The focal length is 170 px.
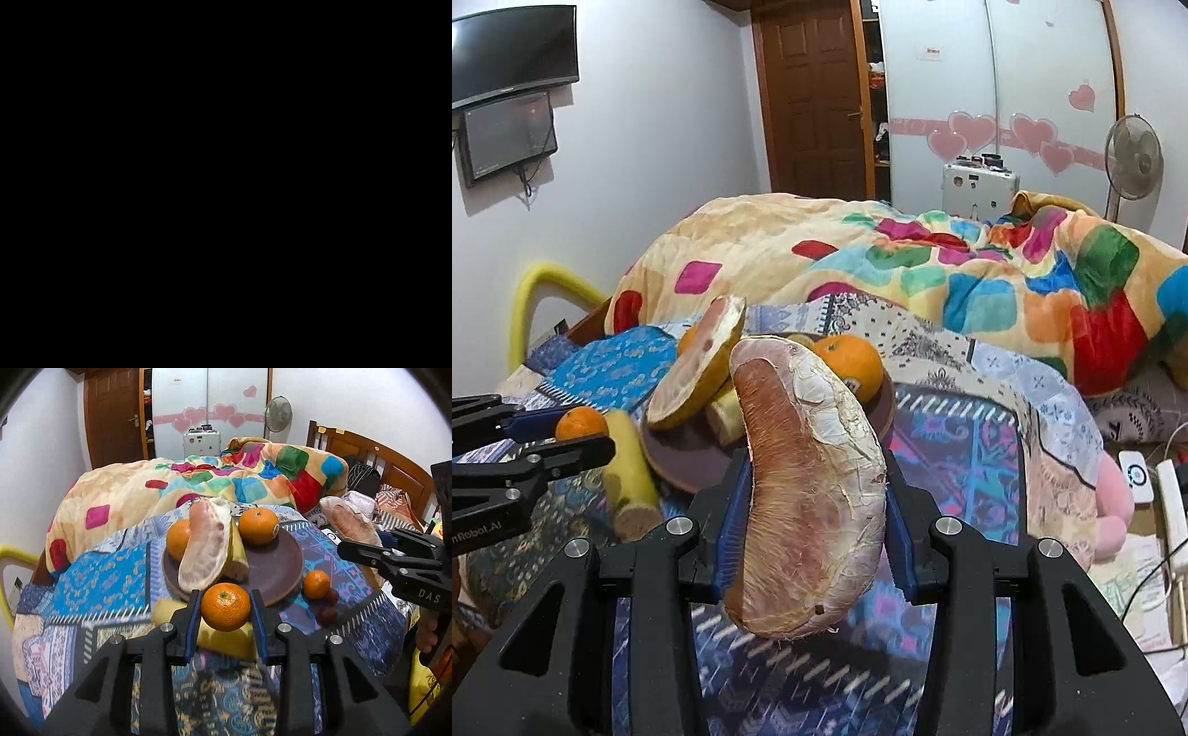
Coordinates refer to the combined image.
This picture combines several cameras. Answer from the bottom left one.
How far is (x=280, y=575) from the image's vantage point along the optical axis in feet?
0.711

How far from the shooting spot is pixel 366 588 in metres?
0.200

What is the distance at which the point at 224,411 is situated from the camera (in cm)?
153.8

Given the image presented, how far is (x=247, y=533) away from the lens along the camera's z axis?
0.827 feet

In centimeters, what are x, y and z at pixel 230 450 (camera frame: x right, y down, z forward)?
(2.7, -67.1, 102.7)

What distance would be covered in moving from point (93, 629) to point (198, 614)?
17.4 cm

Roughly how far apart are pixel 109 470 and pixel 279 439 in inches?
74.01

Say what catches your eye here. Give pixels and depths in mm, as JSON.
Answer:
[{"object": "plate", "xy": [277, 566], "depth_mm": 233}, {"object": "mandarin", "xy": [225, 607], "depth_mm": 100}, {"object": "fan", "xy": [277, 413], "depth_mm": 1269}, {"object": "colourful quilt", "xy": [198, 481], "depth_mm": 609}]

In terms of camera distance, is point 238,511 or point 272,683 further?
point 238,511

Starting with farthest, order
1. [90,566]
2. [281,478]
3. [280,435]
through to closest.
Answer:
[280,435] > [281,478] > [90,566]

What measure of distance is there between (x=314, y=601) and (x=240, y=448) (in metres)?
1.055

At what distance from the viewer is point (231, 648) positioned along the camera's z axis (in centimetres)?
13.6

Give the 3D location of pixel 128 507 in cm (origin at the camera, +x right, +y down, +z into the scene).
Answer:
(-29.0, -12.7, 44.1)

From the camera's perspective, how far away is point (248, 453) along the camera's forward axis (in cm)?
84.2

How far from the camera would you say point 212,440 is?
142.5 centimetres

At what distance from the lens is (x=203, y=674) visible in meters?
0.133

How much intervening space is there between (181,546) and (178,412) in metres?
1.987
